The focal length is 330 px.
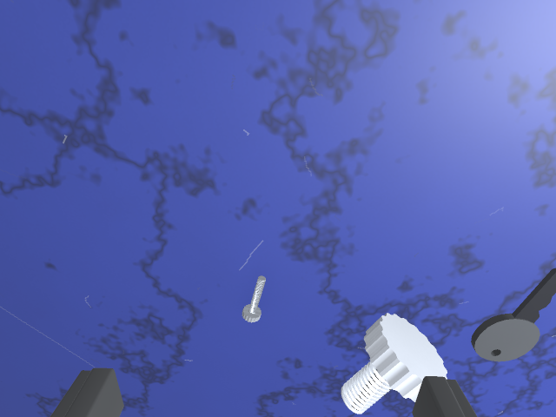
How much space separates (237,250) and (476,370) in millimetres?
119

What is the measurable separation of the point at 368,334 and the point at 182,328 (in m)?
0.075

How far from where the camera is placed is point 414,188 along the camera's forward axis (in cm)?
10.4

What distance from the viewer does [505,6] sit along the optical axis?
0.081m

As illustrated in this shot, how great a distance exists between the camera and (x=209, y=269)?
0.397ft

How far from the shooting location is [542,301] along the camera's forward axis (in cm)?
12.1

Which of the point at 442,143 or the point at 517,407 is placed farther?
the point at 517,407

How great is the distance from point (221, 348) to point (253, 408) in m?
0.044

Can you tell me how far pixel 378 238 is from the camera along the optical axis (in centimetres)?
11.3

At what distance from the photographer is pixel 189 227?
0.113 metres

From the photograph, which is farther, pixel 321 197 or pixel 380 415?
pixel 380 415

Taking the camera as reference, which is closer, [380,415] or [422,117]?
[422,117]

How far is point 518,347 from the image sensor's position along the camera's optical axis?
0.432 ft

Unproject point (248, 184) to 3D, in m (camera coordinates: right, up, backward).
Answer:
(-0.010, 0.008, -0.105)

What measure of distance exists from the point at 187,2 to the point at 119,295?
10.5 centimetres

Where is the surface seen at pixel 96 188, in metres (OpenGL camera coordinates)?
(-0.059, 0.006, -0.107)

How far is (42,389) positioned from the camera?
157 mm
